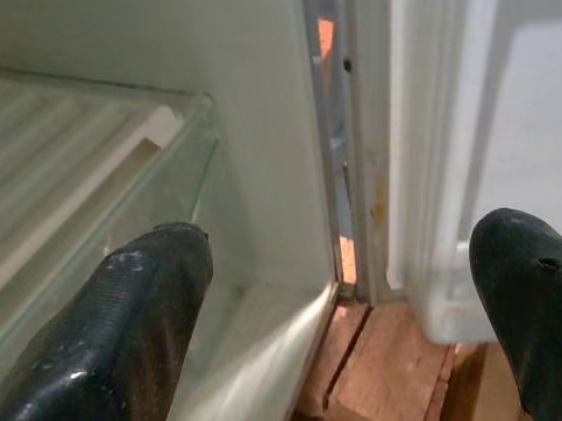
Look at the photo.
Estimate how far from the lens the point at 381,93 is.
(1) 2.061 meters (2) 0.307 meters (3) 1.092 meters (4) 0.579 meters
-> (2) 0.307 meters
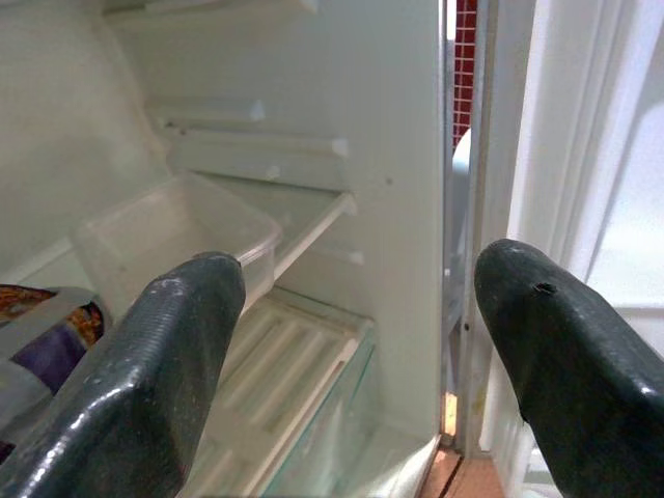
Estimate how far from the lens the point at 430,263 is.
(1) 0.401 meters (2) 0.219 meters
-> (1) 0.401 meters
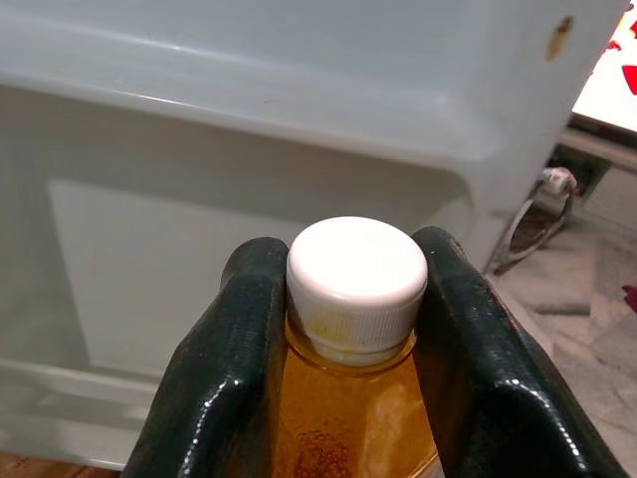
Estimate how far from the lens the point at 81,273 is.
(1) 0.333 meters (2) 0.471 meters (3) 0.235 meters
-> (1) 0.333 meters
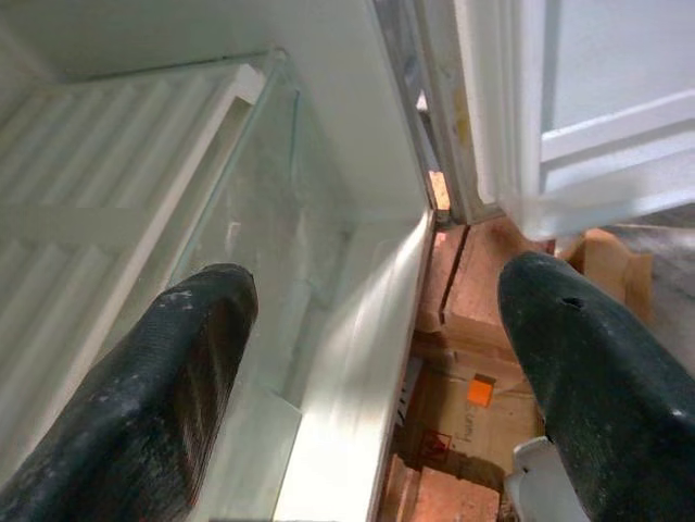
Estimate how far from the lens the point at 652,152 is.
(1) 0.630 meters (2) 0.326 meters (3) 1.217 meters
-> (2) 0.326 meters
